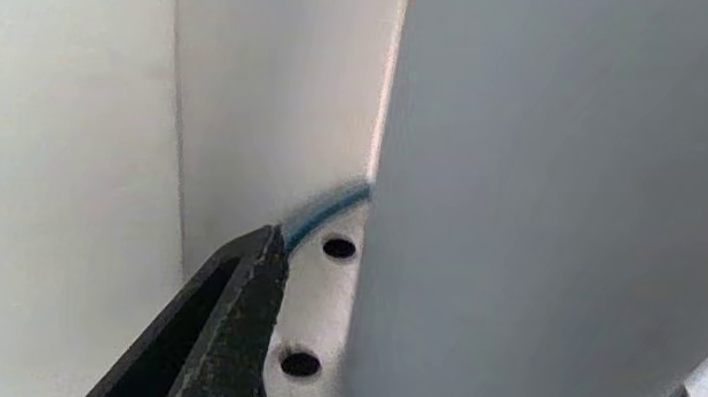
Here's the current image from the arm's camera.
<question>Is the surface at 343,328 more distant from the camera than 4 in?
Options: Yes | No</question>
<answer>Yes</answer>
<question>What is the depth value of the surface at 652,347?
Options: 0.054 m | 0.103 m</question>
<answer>0.103 m</answer>
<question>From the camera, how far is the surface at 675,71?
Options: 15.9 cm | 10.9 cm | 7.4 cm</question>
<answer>7.4 cm</answer>
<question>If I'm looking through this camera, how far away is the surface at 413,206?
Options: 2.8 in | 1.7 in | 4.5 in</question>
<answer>4.5 in</answer>
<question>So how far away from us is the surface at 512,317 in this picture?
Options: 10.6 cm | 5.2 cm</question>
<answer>10.6 cm</answer>
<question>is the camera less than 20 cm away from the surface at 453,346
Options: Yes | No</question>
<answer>Yes</answer>
